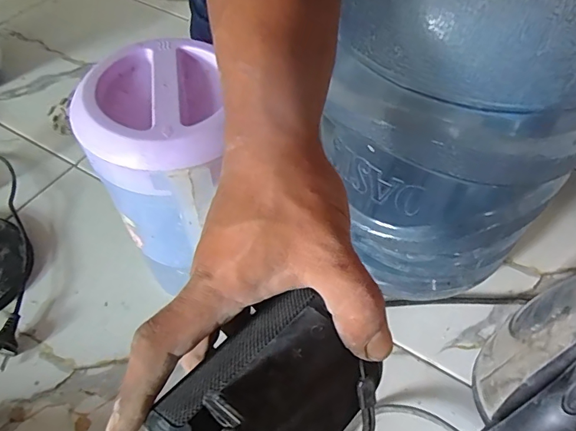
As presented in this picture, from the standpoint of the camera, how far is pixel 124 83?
38.9cm

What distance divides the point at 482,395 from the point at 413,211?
208mm

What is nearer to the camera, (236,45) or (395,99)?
(236,45)

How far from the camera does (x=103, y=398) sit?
0.463 m

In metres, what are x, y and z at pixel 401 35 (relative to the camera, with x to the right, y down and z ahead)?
(0.072, -0.114, 0.298)

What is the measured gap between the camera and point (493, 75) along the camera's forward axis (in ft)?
0.935

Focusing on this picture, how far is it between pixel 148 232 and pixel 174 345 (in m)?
0.242

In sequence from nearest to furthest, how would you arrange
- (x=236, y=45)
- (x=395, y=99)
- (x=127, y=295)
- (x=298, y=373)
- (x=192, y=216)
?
(x=298, y=373)
(x=236, y=45)
(x=192, y=216)
(x=395, y=99)
(x=127, y=295)

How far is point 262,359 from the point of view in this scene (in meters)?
0.195

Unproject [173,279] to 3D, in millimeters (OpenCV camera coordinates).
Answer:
(-123, 70, 478)

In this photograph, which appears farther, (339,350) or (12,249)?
(12,249)

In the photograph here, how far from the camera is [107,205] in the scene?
0.626 metres

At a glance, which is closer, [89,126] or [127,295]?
[89,126]

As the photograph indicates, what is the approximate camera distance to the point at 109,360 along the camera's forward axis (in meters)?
0.490

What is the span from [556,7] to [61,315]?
0.544 metres

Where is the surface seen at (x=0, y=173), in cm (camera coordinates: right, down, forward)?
(-42.0, -6.0, 65.5)

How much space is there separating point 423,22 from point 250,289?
20.0 centimetres

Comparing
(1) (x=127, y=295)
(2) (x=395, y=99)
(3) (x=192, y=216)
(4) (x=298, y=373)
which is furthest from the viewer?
(1) (x=127, y=295)

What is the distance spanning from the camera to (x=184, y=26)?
0.929m

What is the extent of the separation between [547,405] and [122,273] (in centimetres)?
46.5

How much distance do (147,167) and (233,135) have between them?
0.454 ft

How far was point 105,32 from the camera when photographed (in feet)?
2.944

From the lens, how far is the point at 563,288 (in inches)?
14.86
